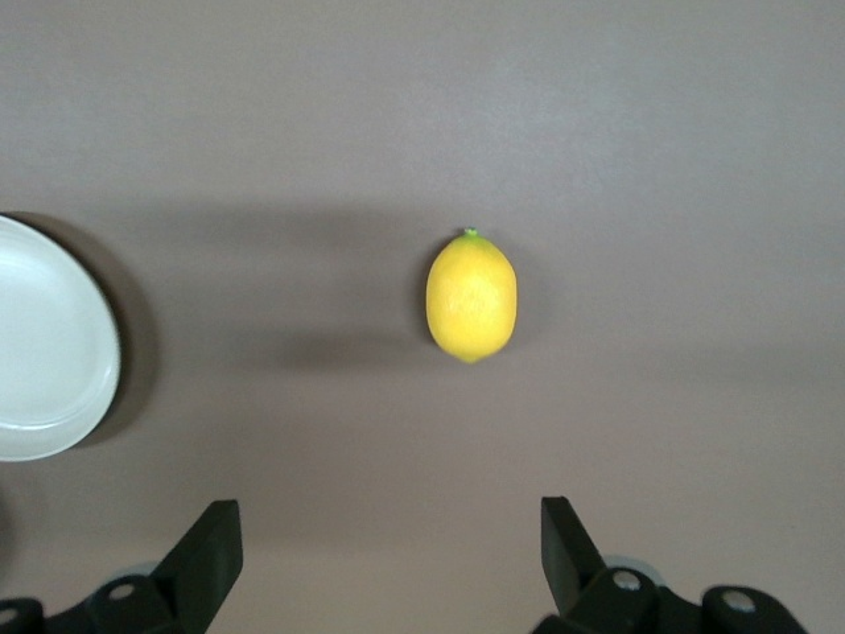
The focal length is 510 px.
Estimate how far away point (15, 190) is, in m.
0.38
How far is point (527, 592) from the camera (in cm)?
46.1
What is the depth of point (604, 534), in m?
0.44
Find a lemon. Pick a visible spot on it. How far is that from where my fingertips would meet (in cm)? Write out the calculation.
Where the fingertips would meet: at (392, 505), depth: about 16.4 cm
Lemon: at (470, 289), depth: about 33.3 cm
Forward = object depth - fingertip depth = 33.3 - 16.4 = 16.9 cm
Right of the fingertips: about 4.0 cm
Down from the fingertips: about -7.9 cm
Distance = sqrt(forward^2 + right^2 + down^2) = sqrt(16.9^2 + 4.0^2 + (-7.9)^2) = 19.1 cm
